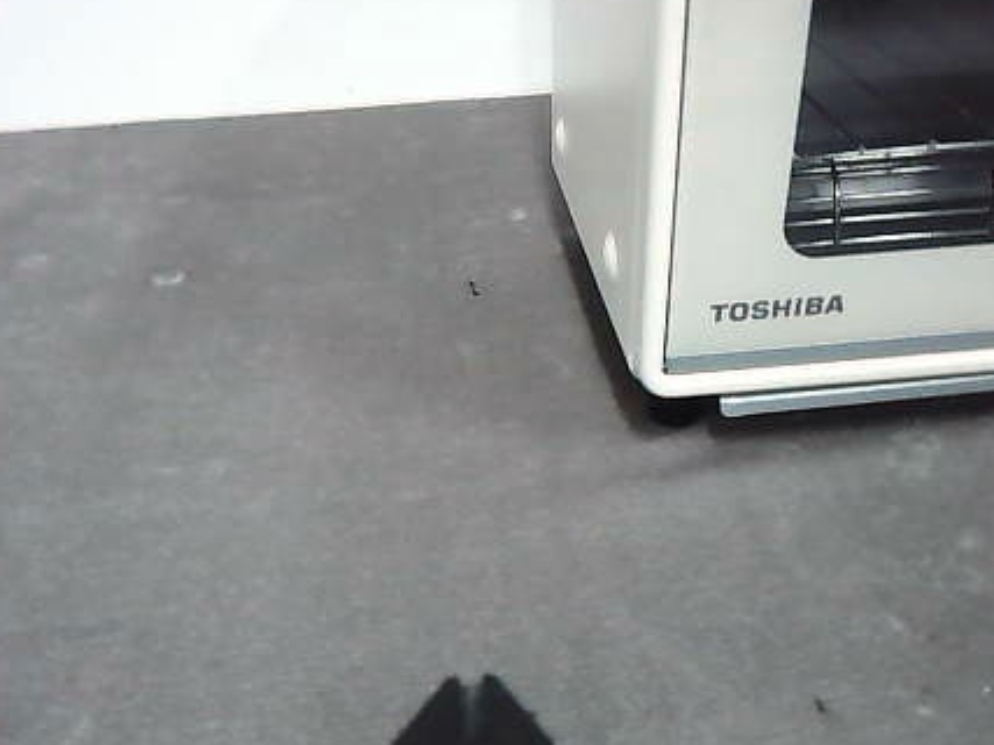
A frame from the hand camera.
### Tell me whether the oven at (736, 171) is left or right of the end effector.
right

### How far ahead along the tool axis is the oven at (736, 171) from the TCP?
0.207 metres

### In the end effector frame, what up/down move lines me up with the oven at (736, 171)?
up by 0.040 metres

